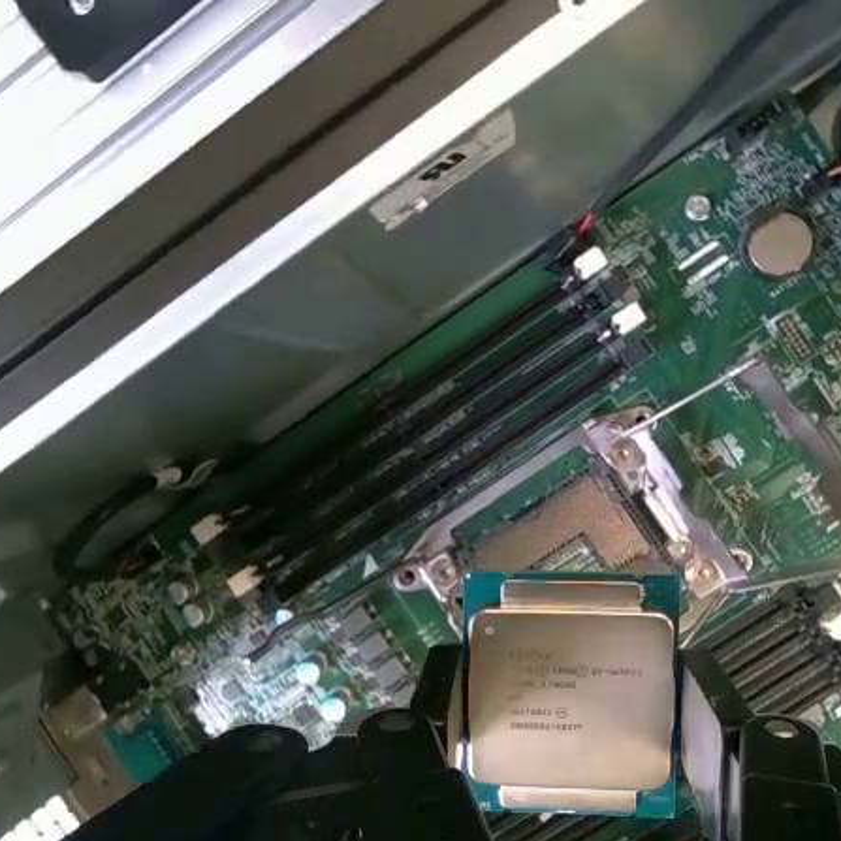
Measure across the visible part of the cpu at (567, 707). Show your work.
True span ≈ 4.5 cm
Opposite edges: (564, 813), (571, 574)
Span in the image = √((571 - 564)² + (813 - 574)²) = 239 px
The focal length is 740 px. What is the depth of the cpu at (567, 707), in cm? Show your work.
Depth = focal length × true span / span in the image = 740 × 4.5 / 239 = 13.9 cm
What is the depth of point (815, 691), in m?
0.245
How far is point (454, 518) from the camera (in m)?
0.250
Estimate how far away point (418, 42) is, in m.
0.090
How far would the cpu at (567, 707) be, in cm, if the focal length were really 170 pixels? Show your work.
Depth = focal length × true span / span in the image = 170 × 4.5 / 239 = 3.2 cm
